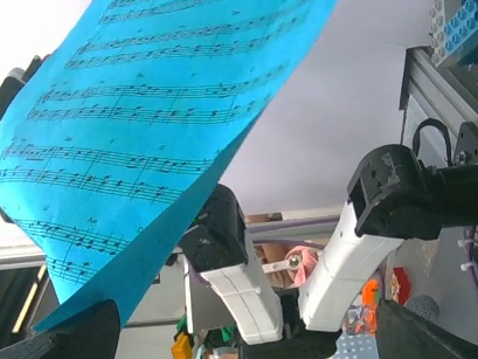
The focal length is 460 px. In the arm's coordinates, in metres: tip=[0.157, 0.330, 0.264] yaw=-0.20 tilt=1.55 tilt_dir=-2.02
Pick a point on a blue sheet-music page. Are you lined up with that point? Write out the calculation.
Blue sheet-music page: at (118, 139)
Where the gripper would land if lowered vertically: right of the picture
Error right in the picture ≈ -0.028 m
Error up in the picture ≈ -0.090 m
Picture right, in the arm's axes = (cos(yaw), sin(yaw)) = (cos(-0.20), sin(-0.20)) = (0.980, -0.199)
Picture up, in the arm's axes = (-sin(yaw), cos(yaw)) = (0.199, 0.980)
Move = error right * picture right + error up * picture up = -0.028 * (0.980, -0.199) + (-0.090) * (0.199, 0.980) = (-0.045, -0.083) m
Target = tip + move = (0.157, 0.330) + (-0.045, -0.083) = (0.112, 0.247) m
Distance to move = sqrt((-0.045)^2 + (-0.083)^2) = 0.094 m
Lined up (within 0.02 m)? 0.094 >= 0.02, so no
